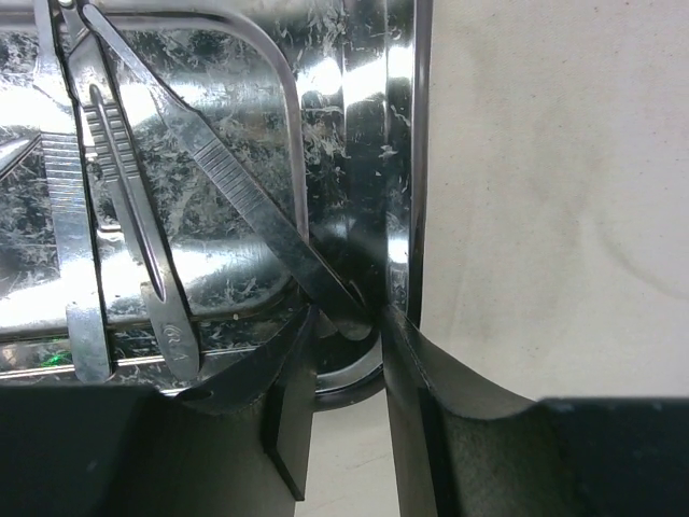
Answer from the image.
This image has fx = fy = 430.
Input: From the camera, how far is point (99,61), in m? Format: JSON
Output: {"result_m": 0.113}
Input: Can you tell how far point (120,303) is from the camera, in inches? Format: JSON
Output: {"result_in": 5.5}
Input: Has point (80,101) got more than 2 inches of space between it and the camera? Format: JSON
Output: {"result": true}
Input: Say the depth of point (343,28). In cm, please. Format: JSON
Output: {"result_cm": 11.8}
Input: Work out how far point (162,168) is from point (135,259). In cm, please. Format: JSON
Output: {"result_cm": 3.0}
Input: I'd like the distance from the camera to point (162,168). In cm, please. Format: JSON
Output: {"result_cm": 12.6}
